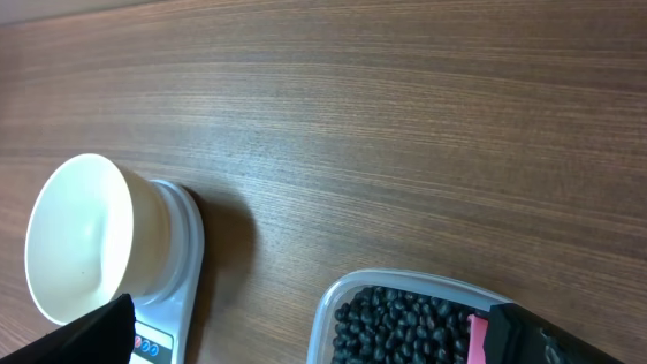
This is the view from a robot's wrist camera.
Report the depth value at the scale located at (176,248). About 383 mm.
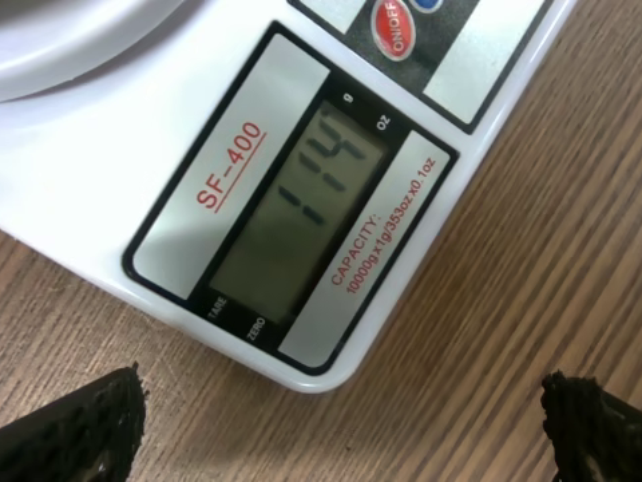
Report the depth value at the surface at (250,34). About 101 mm.
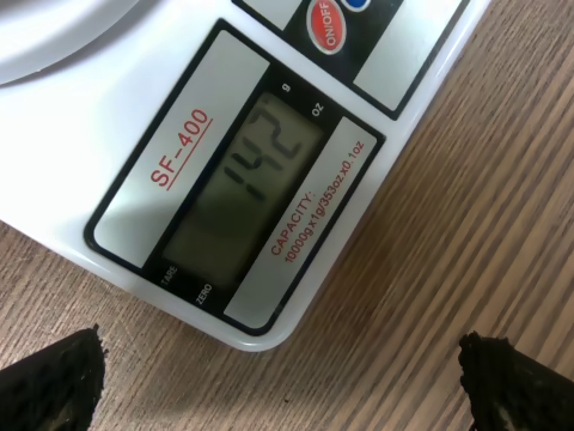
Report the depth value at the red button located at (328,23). About 105 mm.
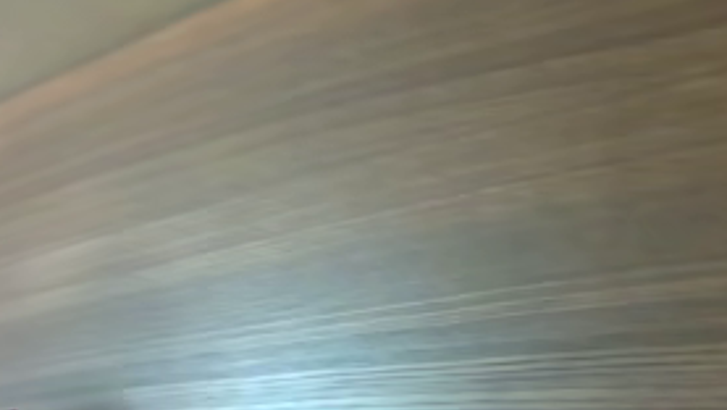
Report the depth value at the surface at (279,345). About 396 mm.
